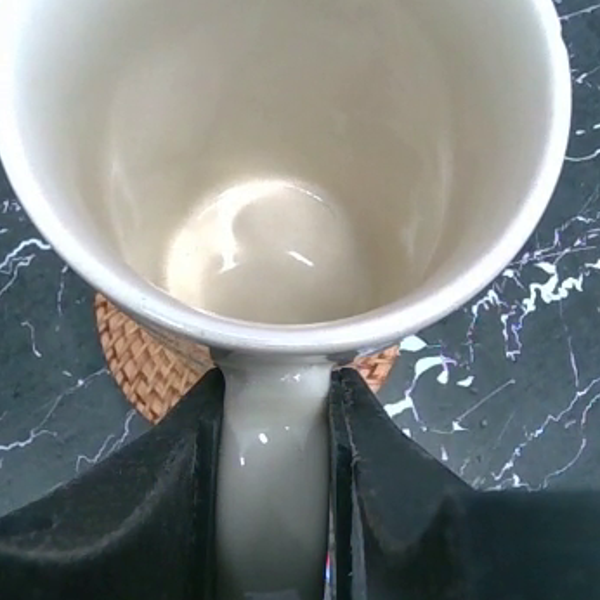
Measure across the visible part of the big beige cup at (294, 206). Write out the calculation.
True size ≈ 7.7 cm
Edge pixels: (109, 295), (567, 76)
Size in pixels = √((567 − 109)² + (295 − 76)²) = 508 px
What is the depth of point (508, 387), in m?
0.268
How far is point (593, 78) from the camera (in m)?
0.295
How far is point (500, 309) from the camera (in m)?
0.273
